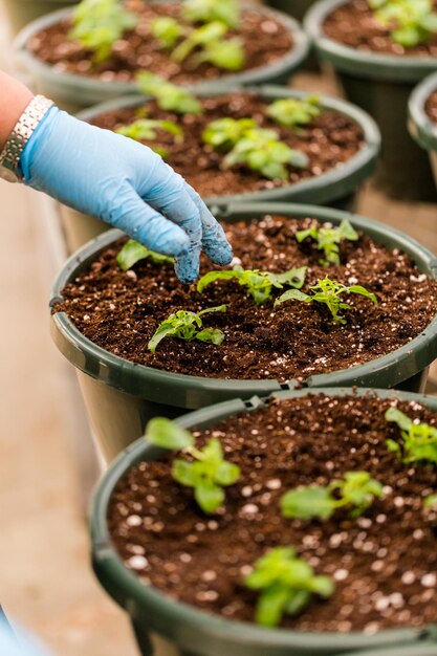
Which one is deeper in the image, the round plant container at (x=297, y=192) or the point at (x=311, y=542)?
the round plant container at (x=297, y=192)
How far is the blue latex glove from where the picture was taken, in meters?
1.1m
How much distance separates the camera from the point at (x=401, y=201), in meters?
1.7m
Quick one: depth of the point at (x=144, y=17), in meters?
1.9m
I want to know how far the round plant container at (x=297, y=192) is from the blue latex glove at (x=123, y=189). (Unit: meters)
0.3m
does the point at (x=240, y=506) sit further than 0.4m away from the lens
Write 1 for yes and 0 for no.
1
